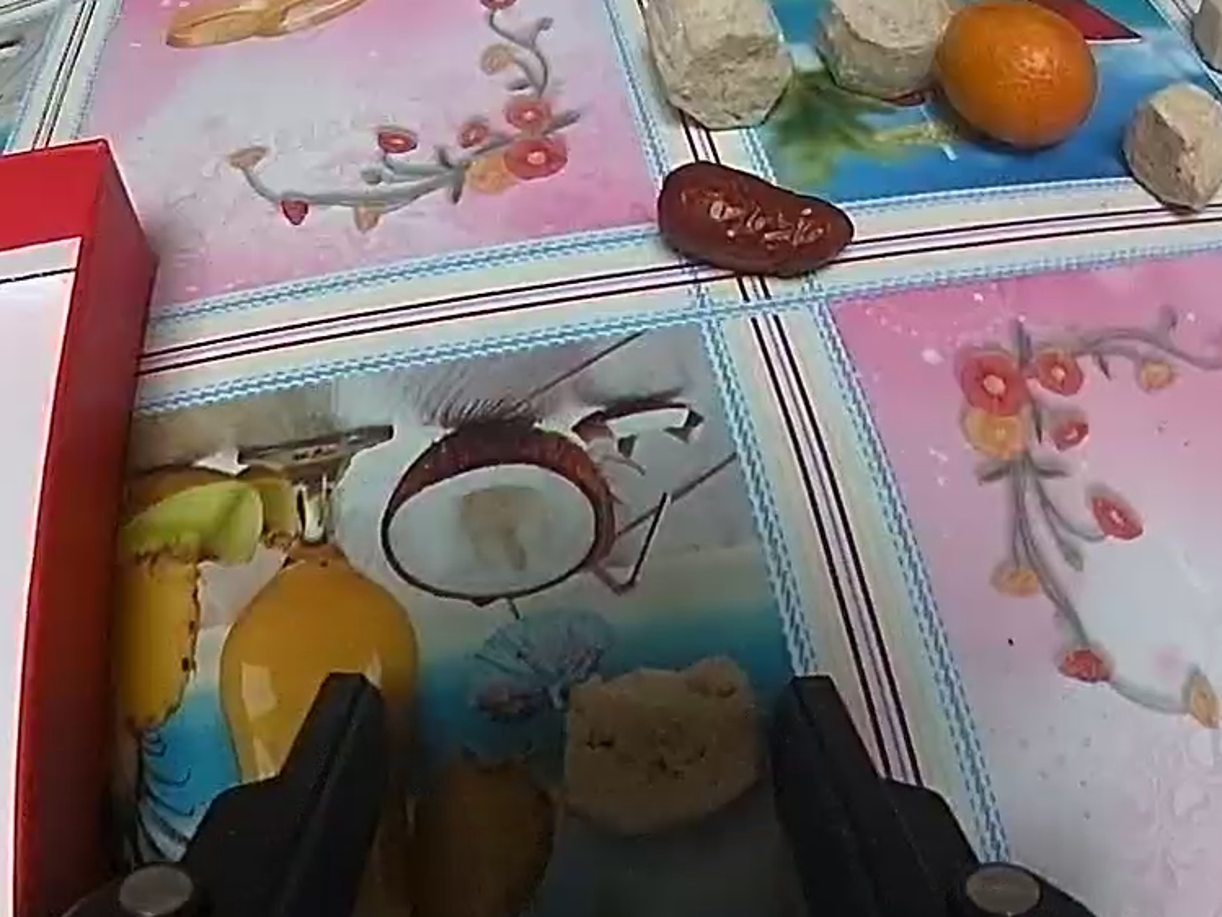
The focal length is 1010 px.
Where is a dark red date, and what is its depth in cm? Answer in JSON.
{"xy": [739, 221], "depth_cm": 15.7}
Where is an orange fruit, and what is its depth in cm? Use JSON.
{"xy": [1012, 67], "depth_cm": 16.4}
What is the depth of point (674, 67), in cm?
17.7
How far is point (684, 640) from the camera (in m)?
0.133
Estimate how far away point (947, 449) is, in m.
0.146
